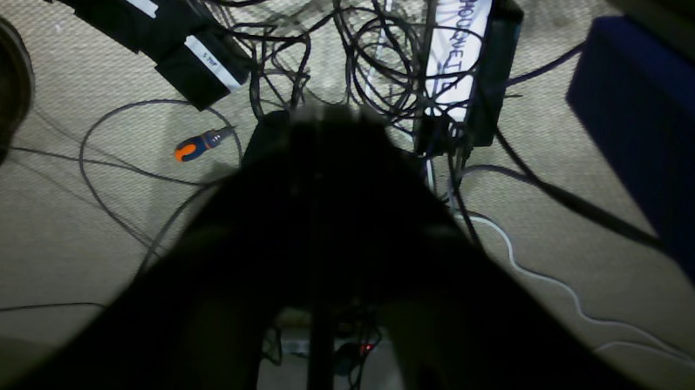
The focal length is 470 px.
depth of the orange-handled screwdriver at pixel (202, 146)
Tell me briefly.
Somewhere near 755 mm.
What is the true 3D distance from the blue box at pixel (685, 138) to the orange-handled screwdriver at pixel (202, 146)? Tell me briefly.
They're about 699 mm apart.
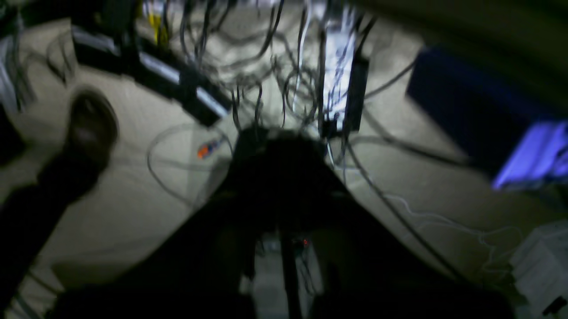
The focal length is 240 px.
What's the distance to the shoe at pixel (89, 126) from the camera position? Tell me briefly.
Roughly 613 mm.
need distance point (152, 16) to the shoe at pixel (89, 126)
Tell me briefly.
330 mm
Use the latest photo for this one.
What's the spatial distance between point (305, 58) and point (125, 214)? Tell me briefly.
roughly 816 mm
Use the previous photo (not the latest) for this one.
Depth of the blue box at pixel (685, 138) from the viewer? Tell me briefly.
Somewhere near 146 mm.
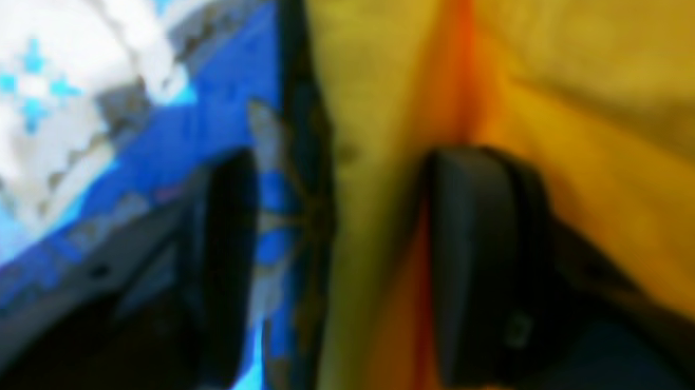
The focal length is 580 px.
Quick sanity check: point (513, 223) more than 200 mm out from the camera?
no
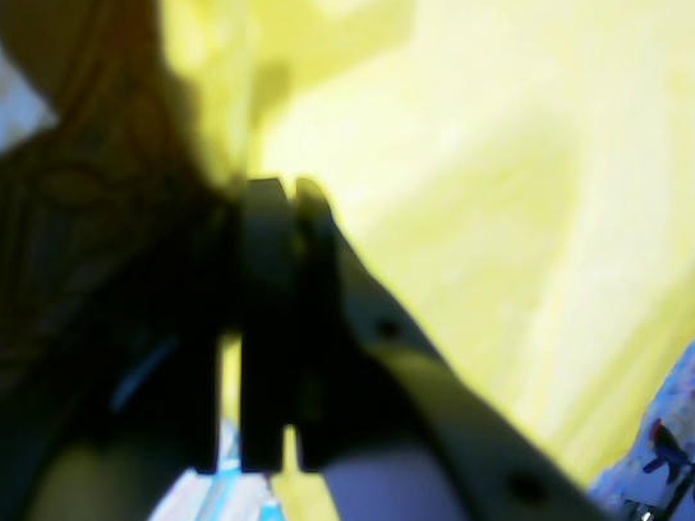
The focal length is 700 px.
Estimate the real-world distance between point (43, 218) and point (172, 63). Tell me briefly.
30 mm
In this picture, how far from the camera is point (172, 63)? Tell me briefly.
102 mm.
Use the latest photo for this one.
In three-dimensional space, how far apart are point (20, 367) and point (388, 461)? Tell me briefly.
Just about 56 mm.
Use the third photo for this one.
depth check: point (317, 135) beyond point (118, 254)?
yes
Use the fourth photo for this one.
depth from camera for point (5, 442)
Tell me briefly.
Approximately 65 mm.
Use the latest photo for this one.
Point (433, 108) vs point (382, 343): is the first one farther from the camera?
yes
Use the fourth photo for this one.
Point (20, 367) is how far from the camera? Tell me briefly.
Estimated at 98 mm.
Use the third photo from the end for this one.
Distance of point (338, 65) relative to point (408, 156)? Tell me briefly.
Best guess: 469 mm.
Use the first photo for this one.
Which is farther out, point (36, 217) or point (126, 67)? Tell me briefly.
Point (36, 217) sits farther back.
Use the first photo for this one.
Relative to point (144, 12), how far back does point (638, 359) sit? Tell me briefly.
572 mm behind.
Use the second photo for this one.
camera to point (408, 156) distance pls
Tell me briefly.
Roughly 864 mm.
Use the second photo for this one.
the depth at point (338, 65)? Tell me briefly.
581 mm, roughly.
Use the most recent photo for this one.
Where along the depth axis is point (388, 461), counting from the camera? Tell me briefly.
The depth is 80 mm.
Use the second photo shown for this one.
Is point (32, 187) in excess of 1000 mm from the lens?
no
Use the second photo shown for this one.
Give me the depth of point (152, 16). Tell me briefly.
Somewhere near 504 mm.
